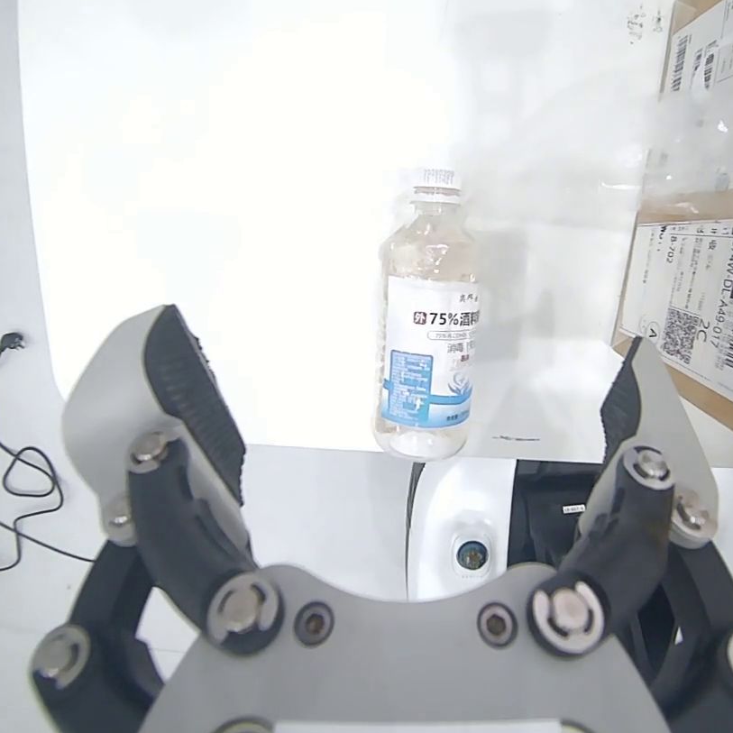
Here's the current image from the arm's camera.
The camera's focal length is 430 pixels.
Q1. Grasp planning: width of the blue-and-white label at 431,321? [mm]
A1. Somewhere near 52 mm.

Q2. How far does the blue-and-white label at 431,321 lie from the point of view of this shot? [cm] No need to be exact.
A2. Approximately 25 cm.

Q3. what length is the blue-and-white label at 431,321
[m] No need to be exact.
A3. I'd say 0.09 m.

